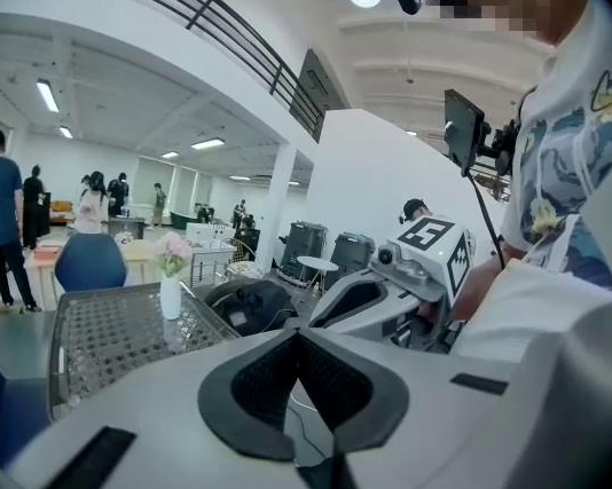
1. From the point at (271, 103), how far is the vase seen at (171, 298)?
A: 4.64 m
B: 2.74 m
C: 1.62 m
B: 2.74 m
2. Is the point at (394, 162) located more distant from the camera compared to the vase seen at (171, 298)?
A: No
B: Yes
B: Yes
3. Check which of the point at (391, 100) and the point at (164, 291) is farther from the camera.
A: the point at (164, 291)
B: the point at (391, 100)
B: the point at (391, 100)
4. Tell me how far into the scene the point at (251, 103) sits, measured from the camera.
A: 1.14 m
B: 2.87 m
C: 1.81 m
C: 1.81 m
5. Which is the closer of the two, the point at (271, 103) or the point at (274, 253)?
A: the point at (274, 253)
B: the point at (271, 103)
B: the point at (271, 103)
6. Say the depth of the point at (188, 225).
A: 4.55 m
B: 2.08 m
A: 4.55 m
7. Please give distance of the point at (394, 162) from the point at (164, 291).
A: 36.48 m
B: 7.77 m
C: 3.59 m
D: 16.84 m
C: 3.59 m
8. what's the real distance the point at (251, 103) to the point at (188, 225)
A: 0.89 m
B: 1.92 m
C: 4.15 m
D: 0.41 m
C: 4.15 m
